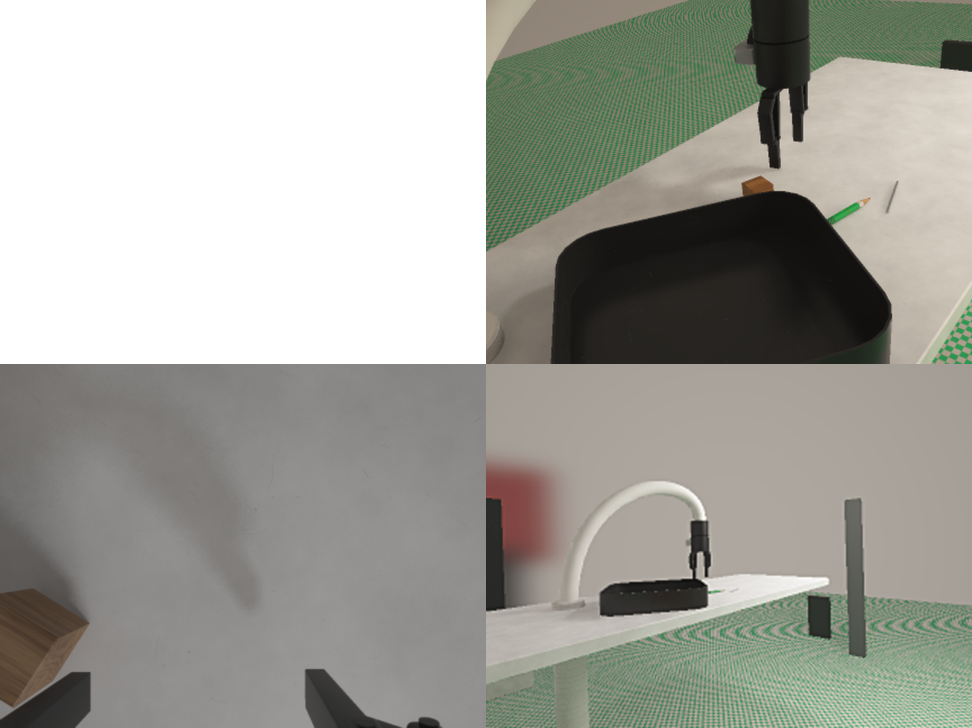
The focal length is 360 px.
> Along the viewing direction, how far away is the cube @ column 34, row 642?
0.139 m
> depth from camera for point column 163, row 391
0.177 m
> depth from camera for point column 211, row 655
0.173 m
